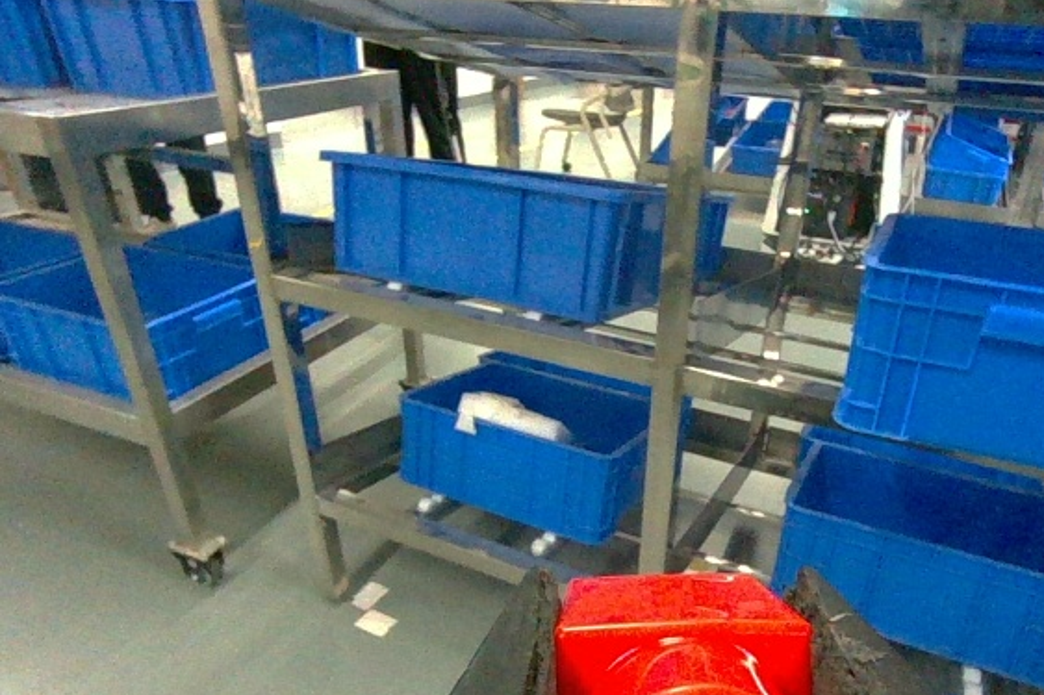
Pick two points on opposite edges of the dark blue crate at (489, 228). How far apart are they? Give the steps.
True size ≈ 17.2 cm
Edges: (482, 296), (497, 169)
Size in pixels = √((497 - 482)² + (296 - 169)²) = 128 px
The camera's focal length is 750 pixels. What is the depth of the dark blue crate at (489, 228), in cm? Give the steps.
Depth = focal length · true size / size in pixels = 750 · 17.2 / 128 = 100.8 cm
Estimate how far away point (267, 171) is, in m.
1.07
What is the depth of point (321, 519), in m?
1.36
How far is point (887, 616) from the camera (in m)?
1.07
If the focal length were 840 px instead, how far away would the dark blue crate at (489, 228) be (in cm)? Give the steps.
Depth = focal length · true size / size in pixels = 840 · 17.2 / 128 = 112.9 cm
